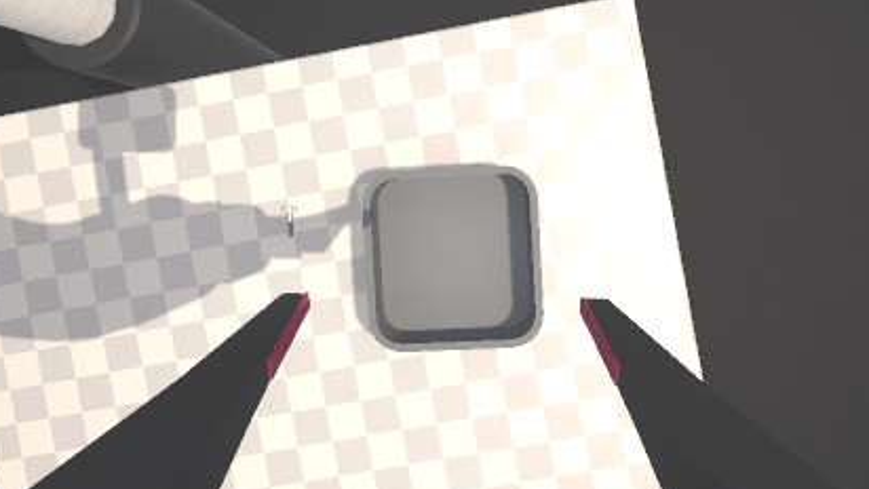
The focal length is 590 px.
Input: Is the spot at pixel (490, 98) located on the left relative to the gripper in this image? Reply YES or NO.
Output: NO
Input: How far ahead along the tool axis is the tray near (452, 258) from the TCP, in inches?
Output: 9.4 inches
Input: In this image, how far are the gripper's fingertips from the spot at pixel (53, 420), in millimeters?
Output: 415 millimeters
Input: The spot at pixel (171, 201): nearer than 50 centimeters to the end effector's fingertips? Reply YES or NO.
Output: YES
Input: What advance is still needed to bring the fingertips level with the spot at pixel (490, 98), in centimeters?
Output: 26.5 centimeters
